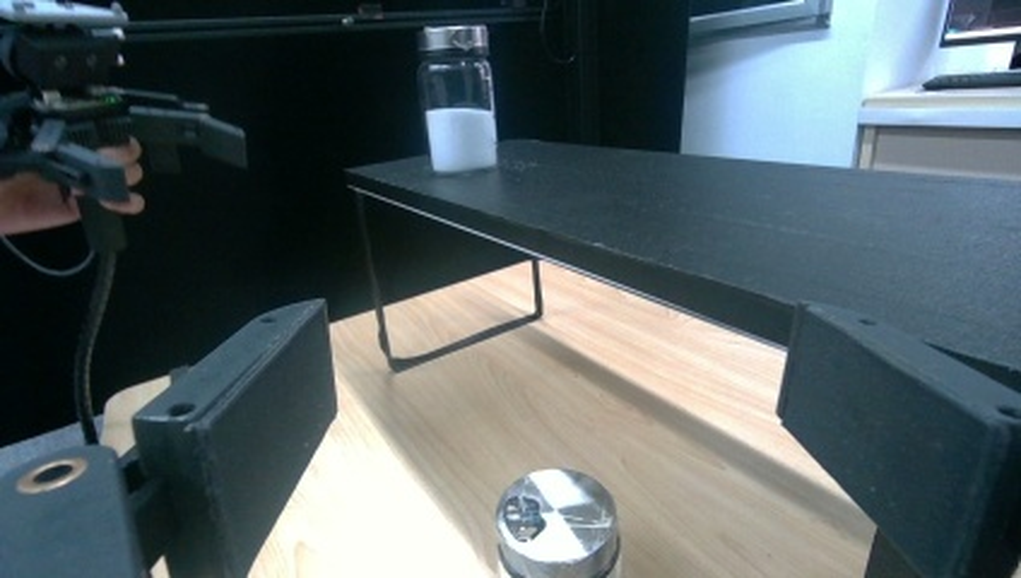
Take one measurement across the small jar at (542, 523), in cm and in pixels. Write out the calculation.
Real span ≈ 6.2 cm
Opposite edges: (497, 523), (617, 523)
Span in pixels = 617 - 497 = 120 px
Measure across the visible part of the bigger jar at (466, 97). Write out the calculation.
Real span ≈ 6.4 cm
Opposite edges: (422, 101), (492, 95)
Span in pixels = sqrt((492 - 422)^2 + (101 - 95)^2) = 70 px
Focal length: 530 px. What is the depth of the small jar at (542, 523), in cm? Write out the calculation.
Depth = focal length * real span / span in pixels = 530 * 6.2 / 120 = 27.4 cm
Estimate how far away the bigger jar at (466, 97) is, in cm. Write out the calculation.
Depth = focal length * real span / span in pixels = 530 * 6.4 / 70 = 48.5 cm
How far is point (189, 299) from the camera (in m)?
1.033
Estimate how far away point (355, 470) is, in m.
0.490
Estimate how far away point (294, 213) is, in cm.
110.7
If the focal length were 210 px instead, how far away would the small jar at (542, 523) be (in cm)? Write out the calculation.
Depth = focal length * real span / span in pixels = 210 * 6.2 / 120 = 10.8 cm
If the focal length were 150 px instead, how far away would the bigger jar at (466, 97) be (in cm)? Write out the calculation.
Depth = focal length * real span / span in pixels = 150 * 6.4 / 70 = 13.7 cm
